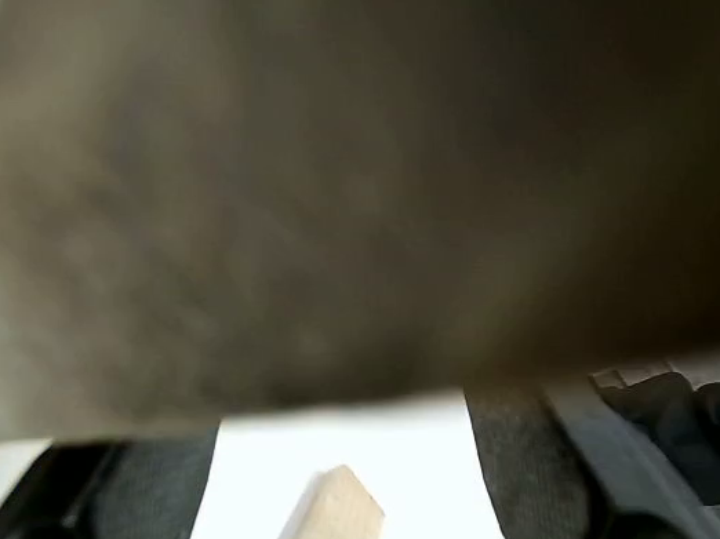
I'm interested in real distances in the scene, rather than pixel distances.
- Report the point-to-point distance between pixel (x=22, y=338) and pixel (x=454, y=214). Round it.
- That's roughly 4 cm.
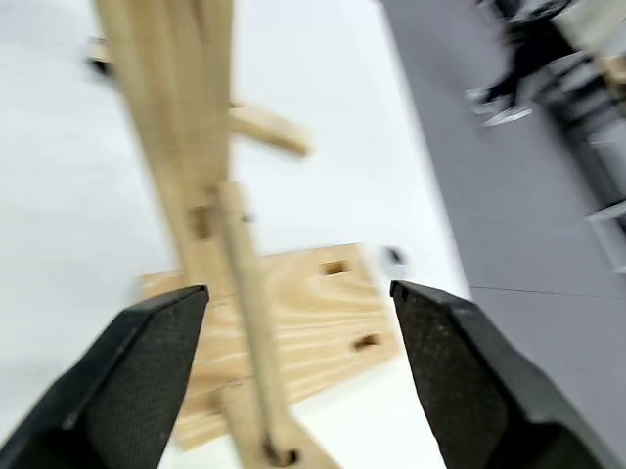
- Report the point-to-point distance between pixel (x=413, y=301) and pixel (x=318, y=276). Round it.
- That's roughly 23 cm.
